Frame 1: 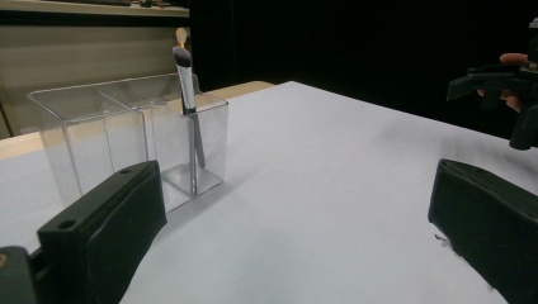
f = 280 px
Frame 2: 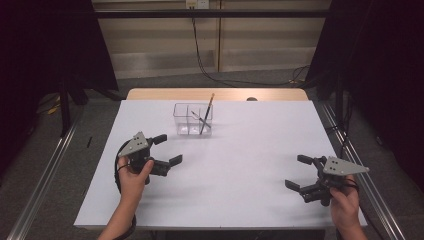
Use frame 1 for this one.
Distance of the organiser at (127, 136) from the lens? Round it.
18 cm
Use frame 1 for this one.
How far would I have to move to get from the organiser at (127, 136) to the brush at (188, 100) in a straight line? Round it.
5 cm
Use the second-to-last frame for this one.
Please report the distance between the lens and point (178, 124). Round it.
20 cm
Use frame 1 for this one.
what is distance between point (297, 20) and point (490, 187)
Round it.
143 cm
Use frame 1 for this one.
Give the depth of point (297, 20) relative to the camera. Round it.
134 cm
